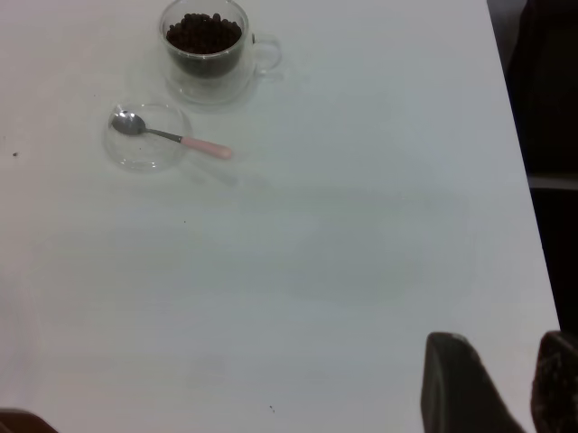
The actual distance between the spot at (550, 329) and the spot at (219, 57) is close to 38.8 centimetres.
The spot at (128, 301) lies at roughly 47.4 centimetres from the camera.
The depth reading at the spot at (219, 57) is 52.4 centimetres.
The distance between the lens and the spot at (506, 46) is 80.5 centimetres.
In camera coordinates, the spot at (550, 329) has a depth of 48.1 centimetres.
